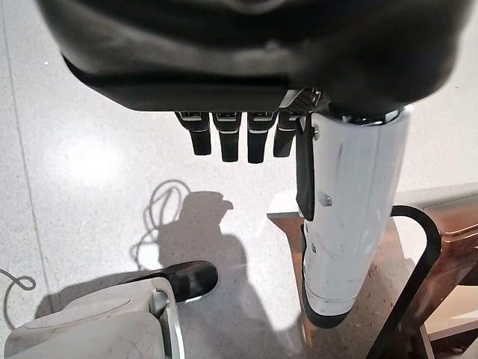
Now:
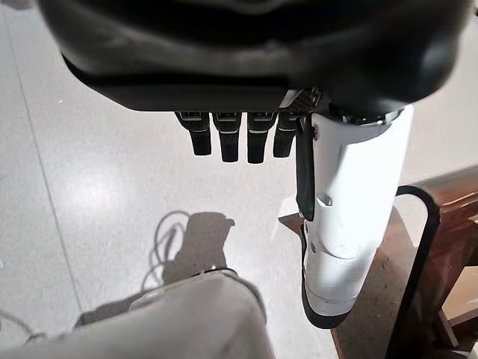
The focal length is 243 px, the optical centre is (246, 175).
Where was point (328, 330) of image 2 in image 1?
[304, 335]
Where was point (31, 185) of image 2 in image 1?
[6, 152]
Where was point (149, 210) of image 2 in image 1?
[130, 191]
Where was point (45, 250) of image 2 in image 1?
[15, 222]
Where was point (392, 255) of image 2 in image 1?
[381, 264]
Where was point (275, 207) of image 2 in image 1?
[266, 203]
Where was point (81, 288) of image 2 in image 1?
[50, 266]
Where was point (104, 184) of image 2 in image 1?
[84, 158]
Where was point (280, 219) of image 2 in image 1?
[269, 215]
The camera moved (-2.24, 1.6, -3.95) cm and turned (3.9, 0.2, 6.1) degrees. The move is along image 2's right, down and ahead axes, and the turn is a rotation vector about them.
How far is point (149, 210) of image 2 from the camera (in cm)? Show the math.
Match in image 1: (130, 191)
Lens distortion: small
With the camera's turn undone = (130, 191) rotated by (-3.9, -0.2, -6.1) degrees = (131, 220)
Disparity in x = 131 - 149 = -18 px
Pixels from centre = 131 - 246 = -115 px
Depth = (focal length * move right - pixels from centre * move ahead) / disparity = (243 * (-2.24) - (-115) * (-3.95)) / (-18) = (-544.32 - 454.25) / (-18) = -998.57 / (-18) = 55.5 cm
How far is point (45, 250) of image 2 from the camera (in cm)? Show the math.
Match in image 1: (15, 222)
Lens distortion: small
With the camera's turn undone = (15, 222) rotated by (-3.9, -0.2, -6.1) degrees = (16, 265)
Disparity in x = 16 - 45 = -29 px
Pixels from centre = 16 - 246 = -230 px
Depth = (focal length * move right - pixels from centre * move ahead) / disparity = (243 * (-2.24) - (-230) * (-3.95)) / (-29) = (-544.32 - 908.5) / (-29) = -1452.82 / (-29) = 50.1 cm
